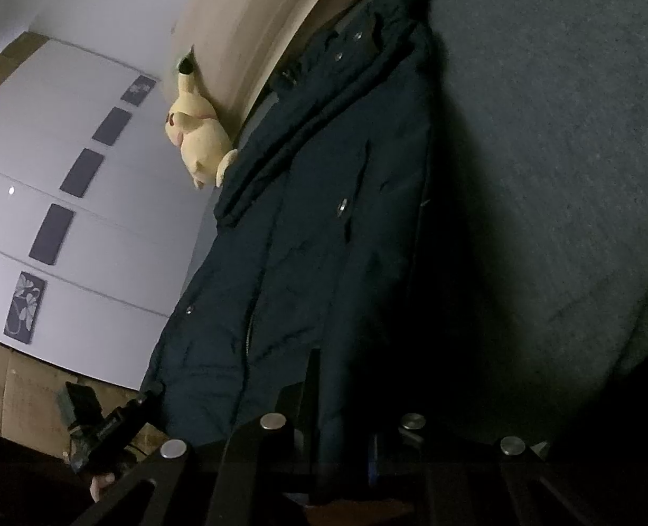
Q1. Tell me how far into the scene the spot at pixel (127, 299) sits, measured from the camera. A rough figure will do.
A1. 151 cm

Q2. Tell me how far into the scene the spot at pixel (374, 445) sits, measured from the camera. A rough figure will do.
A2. 7 cm

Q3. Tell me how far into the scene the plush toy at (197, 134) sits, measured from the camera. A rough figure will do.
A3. 84 cm

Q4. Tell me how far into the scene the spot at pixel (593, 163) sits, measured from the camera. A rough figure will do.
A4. 11 cm

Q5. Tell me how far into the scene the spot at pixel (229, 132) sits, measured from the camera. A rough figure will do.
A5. 102 cm

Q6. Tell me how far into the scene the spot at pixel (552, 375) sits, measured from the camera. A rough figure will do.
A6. 10 cm

